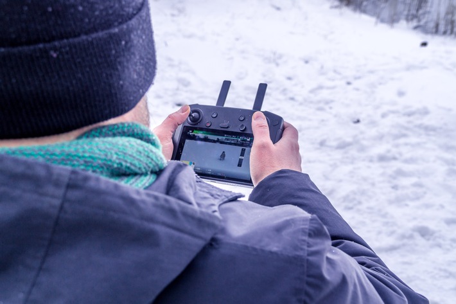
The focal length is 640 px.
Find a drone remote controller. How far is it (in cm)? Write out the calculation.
Pixel: (221, 138)
Endpoints: (183, 161), (266, 111)
Size in the image = √((266 − 183)² + (161 − 111)²) = 97 px
Real size ≈ 15.2 cm
Depth = focal length × real size ÷ size in the image = 640 × 15.2 ÷ 97 = 100.3 cm
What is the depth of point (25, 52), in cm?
58.8
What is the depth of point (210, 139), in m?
1.01
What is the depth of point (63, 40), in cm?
59.7
